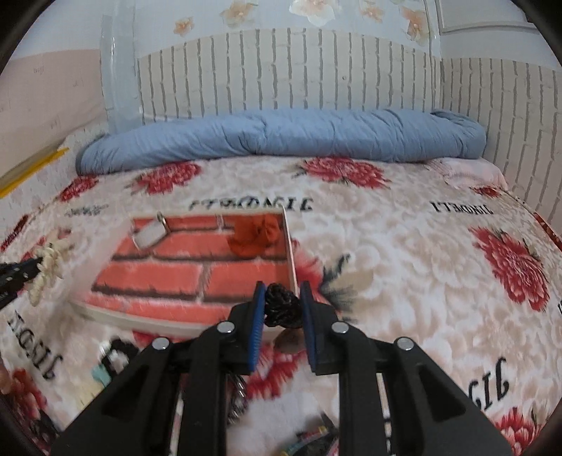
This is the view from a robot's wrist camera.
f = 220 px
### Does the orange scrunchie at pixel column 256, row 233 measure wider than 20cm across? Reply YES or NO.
NO

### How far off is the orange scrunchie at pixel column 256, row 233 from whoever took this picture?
Its depth is about 30.2cm.

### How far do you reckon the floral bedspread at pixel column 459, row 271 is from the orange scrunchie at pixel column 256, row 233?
Approximately 34.1cm.

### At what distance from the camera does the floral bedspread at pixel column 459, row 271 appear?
26.7cm.

